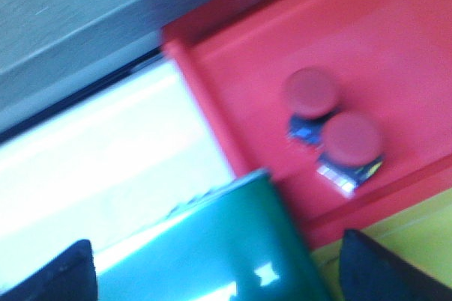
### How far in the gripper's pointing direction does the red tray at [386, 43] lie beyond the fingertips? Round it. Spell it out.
Twenty-five centimetres

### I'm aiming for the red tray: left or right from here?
Right

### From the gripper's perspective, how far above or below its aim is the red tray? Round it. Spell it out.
Up: five centimetres

